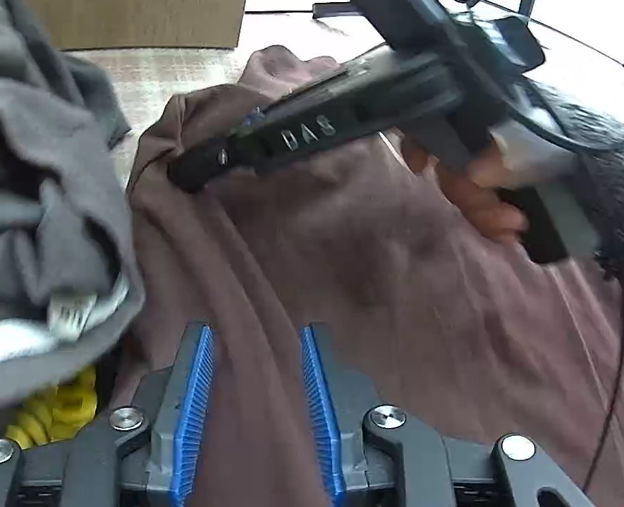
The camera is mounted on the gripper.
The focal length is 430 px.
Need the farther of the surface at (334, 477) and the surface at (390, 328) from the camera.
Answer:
the surface at (390, 328)
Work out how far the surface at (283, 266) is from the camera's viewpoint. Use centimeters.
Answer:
20.5 centimeters
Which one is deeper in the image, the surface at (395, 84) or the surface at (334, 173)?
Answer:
the surface at (334, 173)
